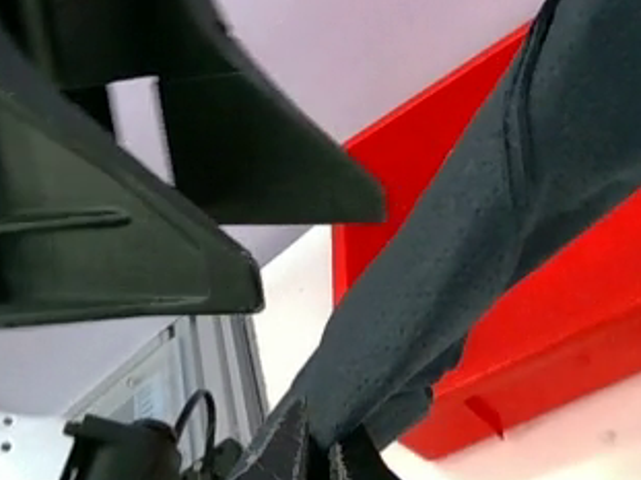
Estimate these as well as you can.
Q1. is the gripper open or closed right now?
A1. The gripper looks open, with a gap between its dark fingers.

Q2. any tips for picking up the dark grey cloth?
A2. Pinch a fold of the fabric and lift slowly so it doesn't snag on anything.

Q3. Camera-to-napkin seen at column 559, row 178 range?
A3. From where the picture was taken, the napkin seen at column 559, row 178 is about 104 millimeters away.

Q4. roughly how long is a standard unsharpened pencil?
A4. about 19 cm

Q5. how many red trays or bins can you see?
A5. just one

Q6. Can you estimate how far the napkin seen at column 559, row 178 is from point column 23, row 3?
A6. A straight line from point column 23, row 3 to the napkin seen at column 559, row 178 would be 191 millimeters long.

